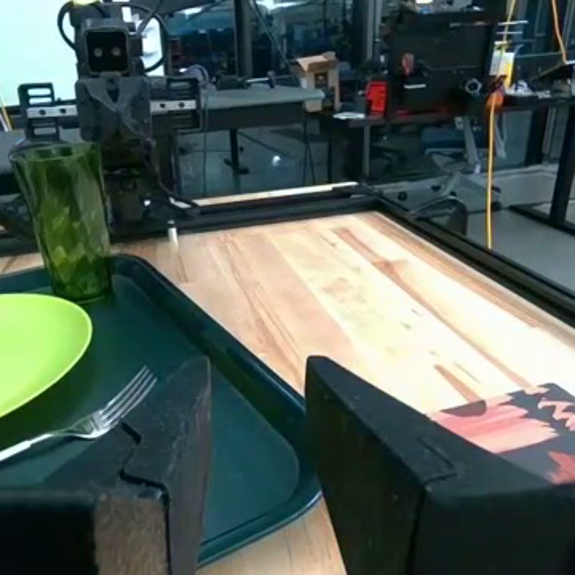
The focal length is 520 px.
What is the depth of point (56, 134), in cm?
54.0
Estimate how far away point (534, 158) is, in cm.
424.1
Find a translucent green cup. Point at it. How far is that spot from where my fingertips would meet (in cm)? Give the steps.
Where the fingertips would meet: at (266, 375), depth ≈ 10.9 cm
Translucent green cup: at (56, 168), depth ≈ 48.3 cm
Forward = object depth − fingertip depth = 48.3 − 10.9 = 37.4 cm
Right of the fingertips ≈ -15.9 cm
Down from the fingertips ≈ -12.9 cm
Straight-line distance = √(forward² + right² + down²) = √(37.4² + (-15.9)² + (-12.9)²) = 42.6 cm
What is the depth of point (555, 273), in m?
2.49
